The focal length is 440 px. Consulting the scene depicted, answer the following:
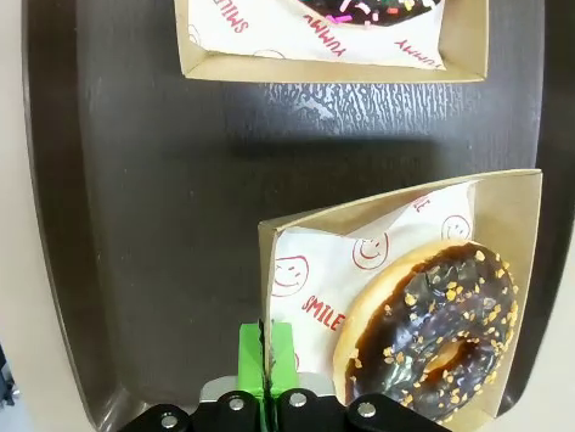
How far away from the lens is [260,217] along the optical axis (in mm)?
226

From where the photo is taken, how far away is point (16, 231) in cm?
21.9

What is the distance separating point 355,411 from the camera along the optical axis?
93mm

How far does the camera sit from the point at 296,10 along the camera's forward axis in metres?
0.190

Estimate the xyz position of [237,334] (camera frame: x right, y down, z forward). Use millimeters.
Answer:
(-29, 68, 247)

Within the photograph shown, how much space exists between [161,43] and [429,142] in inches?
5.69

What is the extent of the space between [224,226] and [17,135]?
0.124 metres

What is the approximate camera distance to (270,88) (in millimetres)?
206

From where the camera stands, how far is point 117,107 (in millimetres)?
202

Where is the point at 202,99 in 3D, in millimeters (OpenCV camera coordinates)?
(-41, -56, 205)

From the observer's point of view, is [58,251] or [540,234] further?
[540,234]

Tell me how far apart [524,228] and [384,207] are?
0.072 m

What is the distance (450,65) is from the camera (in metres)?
0.191

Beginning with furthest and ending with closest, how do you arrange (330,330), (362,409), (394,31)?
(394,31), (330,330), (362,409)

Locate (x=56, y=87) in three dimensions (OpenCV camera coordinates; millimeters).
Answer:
(-111, -62, 186)

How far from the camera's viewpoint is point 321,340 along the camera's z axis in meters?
0.158

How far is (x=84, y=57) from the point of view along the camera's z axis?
0.192 m

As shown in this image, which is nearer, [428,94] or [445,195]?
[445,195]

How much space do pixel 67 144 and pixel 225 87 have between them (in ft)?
0.277

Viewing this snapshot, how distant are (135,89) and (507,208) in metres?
0.181

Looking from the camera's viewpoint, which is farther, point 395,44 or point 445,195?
point 395,44

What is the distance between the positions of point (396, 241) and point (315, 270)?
0.111 ft

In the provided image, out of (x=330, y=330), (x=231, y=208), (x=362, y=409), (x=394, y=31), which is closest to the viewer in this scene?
(x=362, y=409)
